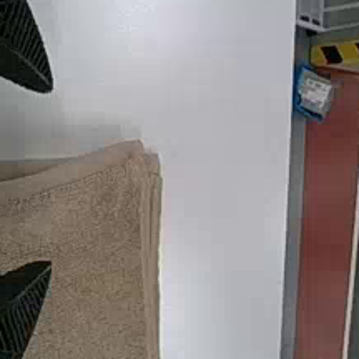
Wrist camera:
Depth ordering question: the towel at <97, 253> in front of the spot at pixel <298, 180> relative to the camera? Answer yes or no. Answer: yes
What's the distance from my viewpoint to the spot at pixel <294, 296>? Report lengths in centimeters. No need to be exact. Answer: 224 centimeters
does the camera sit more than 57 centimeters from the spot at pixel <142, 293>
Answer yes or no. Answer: no
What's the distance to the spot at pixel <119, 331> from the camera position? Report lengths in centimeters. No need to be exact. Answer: 29 centimeters
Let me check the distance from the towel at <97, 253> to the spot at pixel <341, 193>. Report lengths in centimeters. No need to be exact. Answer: 257 centimeters
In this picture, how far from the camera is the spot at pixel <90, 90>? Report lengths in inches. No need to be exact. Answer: 10 inches
